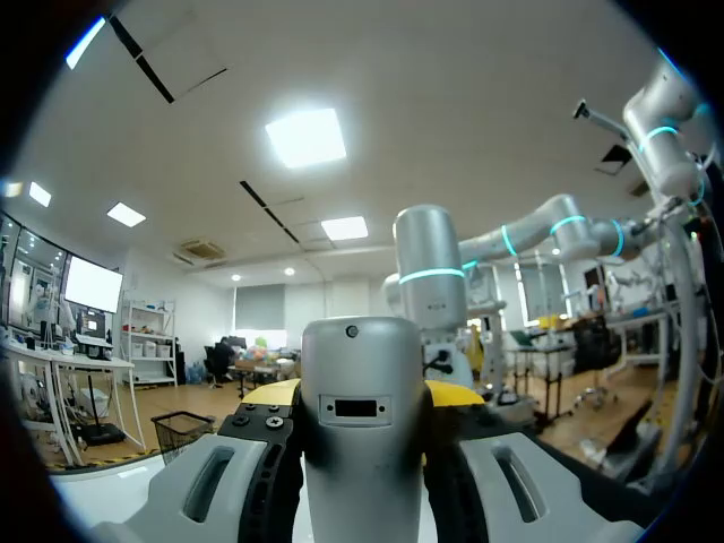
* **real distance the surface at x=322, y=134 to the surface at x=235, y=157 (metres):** 0.9
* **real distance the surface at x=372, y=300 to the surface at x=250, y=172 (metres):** 3.7
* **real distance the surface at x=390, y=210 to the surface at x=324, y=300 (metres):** 2.8
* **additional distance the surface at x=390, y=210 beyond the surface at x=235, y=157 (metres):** 1.3
